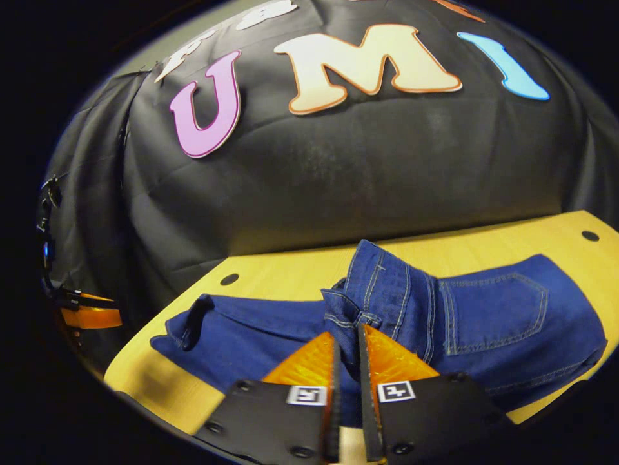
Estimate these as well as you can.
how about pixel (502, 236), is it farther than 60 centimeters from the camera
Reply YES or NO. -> NO.
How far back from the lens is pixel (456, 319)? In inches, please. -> 6.2 inches.
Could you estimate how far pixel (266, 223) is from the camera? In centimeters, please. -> 53.8 centimeters.
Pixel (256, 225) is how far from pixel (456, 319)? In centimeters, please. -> 50.8 centimeters.
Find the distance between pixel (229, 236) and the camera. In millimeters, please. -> 600 millimeters.
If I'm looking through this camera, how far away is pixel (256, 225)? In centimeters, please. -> 55.1 centimeters.
